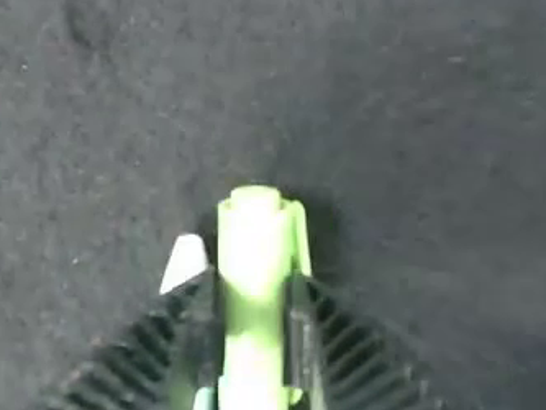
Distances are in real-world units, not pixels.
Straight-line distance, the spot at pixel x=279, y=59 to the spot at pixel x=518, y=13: 1.6 in.
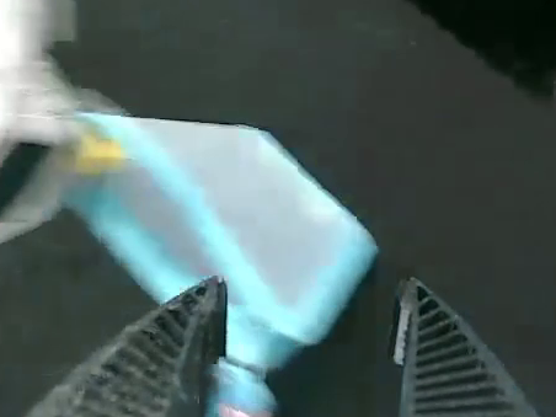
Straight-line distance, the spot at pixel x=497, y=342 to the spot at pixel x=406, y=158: 5.8 in.
